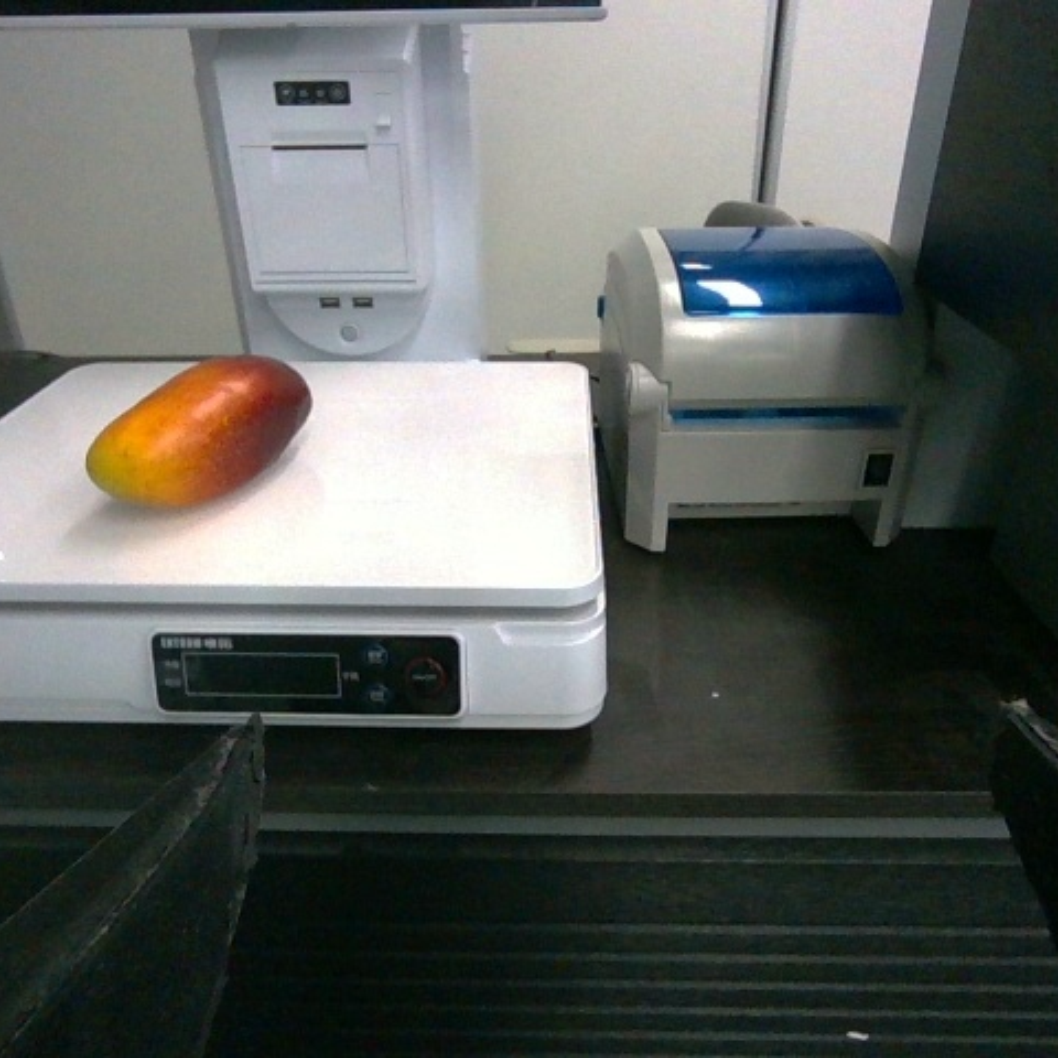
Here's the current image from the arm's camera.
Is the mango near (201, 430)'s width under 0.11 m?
Yep
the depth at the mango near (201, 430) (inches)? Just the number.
16.0
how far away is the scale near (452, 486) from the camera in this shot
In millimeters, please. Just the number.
451
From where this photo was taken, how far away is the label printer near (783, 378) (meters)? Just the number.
0.505
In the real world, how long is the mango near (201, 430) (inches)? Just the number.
4.3
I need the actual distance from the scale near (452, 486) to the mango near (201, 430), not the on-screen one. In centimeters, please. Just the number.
12.1
